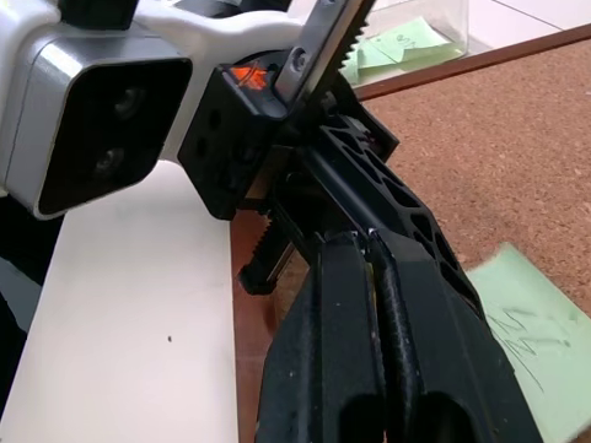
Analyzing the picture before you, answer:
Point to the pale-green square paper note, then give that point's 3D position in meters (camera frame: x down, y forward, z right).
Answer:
(549, 341), at (0.038, 0.150, 0.080)

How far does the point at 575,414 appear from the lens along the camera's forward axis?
0.434 ft

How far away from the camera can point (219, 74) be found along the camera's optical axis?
0.422 feet

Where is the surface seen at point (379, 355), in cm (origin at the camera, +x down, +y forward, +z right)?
(1.7, 6.1, 1.1)

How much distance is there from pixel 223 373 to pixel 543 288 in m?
0.123

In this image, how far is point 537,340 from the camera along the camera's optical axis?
15.2 cm

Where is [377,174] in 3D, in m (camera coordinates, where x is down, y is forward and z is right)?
(-0.012, 0.126, 0.022)

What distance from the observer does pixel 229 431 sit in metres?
0.175

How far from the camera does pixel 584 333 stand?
0.488 feet

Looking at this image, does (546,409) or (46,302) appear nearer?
(546,409)

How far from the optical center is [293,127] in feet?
0.416

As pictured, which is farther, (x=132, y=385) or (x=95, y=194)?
(x=132, y=385)

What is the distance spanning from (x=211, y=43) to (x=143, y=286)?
5.88 inches

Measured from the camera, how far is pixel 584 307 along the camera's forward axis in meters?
0.162

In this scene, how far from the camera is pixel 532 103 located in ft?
0.870

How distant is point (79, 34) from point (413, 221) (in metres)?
0.085

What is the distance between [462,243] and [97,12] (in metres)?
0.156

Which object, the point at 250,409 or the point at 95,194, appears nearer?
the point at 95,194
